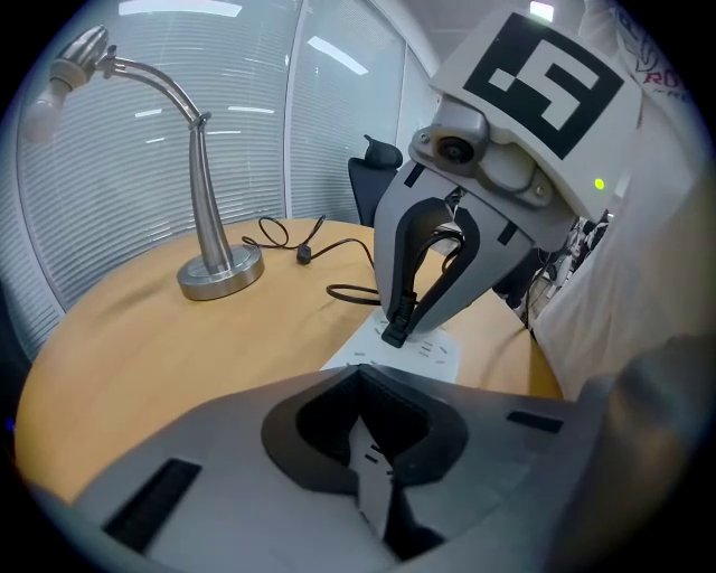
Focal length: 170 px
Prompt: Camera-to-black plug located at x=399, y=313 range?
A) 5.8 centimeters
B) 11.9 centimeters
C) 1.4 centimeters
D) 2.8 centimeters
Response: B

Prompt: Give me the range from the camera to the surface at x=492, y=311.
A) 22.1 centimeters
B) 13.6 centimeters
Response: A

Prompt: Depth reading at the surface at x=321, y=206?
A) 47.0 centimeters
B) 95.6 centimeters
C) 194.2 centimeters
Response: B

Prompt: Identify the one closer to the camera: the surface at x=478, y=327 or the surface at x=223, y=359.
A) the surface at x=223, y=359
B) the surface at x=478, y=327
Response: A

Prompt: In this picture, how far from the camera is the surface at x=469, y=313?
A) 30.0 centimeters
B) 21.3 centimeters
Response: B

